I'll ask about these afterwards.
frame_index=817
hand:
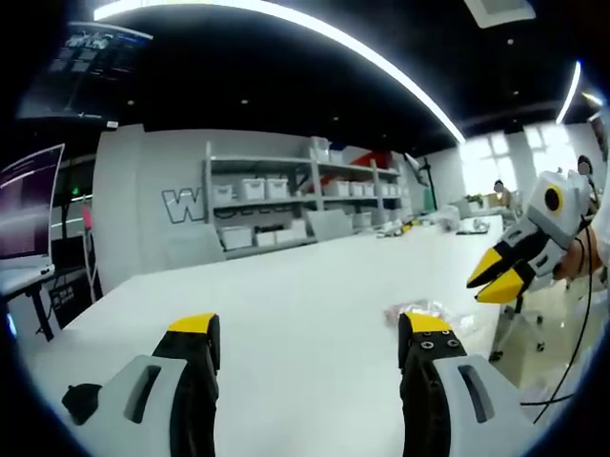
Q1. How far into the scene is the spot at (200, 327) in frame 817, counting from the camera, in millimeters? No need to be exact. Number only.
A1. 86

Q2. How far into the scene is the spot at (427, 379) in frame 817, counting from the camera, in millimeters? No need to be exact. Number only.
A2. 47

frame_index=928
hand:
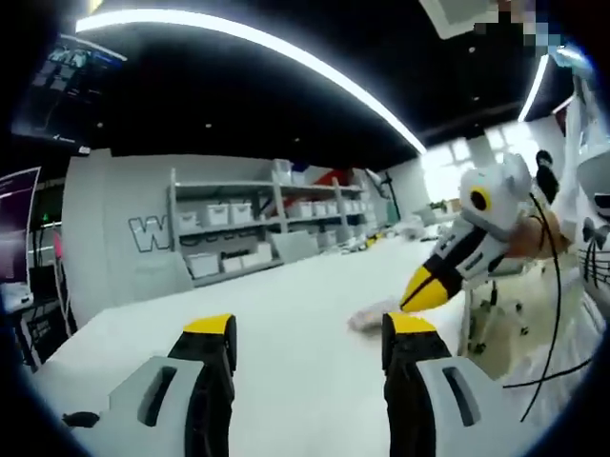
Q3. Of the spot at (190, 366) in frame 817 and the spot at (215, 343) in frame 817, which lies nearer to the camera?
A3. spot at (190, 366) in frame 817

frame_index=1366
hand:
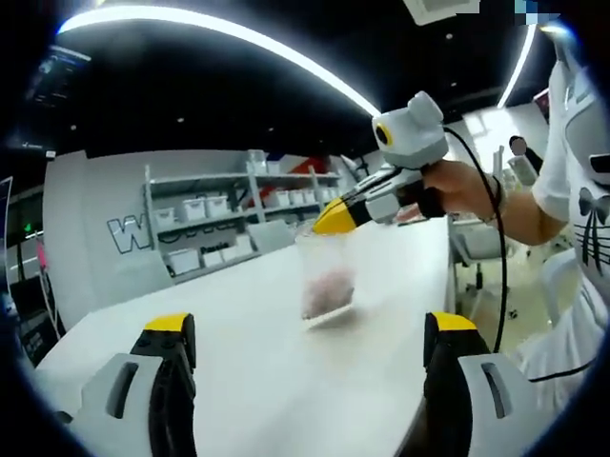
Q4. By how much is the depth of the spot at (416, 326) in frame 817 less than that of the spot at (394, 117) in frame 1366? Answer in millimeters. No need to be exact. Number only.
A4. 75

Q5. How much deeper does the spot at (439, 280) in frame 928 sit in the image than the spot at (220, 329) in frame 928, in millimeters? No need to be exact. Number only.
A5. 106

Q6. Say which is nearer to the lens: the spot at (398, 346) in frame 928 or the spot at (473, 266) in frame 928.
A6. spot at (398, 346) in frame 928

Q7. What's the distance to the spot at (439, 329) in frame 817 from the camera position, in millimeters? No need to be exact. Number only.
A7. 78

